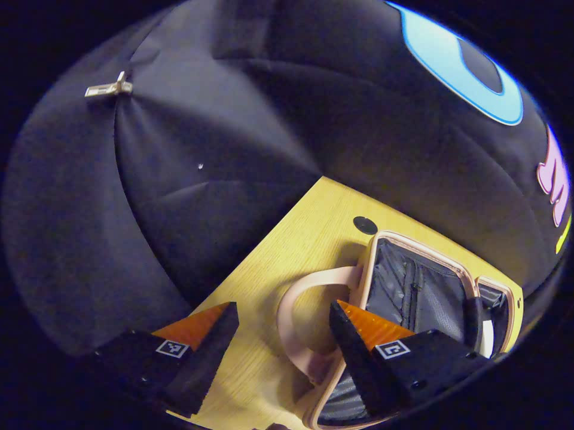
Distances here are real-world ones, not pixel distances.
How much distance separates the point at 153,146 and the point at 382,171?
47.3 centimetres

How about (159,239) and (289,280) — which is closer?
(289,280)

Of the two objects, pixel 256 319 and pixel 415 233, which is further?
pixel 415 233

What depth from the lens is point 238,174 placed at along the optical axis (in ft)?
1.331

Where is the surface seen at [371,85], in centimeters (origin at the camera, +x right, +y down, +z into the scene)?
(14.7, -25.5, 23.5)

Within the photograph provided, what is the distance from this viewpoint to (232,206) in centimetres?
42.6

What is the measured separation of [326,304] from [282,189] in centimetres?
32.6

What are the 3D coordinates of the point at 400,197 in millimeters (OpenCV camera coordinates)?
(272, -47, 398)

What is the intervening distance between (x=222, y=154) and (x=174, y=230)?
0.679ft

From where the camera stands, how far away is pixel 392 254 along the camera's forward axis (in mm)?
234

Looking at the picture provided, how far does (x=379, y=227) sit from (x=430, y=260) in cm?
14.8

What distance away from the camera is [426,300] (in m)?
0.184

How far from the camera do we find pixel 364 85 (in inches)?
9.48

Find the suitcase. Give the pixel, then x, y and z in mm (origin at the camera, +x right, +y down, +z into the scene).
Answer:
(417, 286), at (179, 111, 200)

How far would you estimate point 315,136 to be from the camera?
37.9cm

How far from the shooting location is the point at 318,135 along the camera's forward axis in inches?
14.64

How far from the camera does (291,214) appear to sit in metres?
0.340
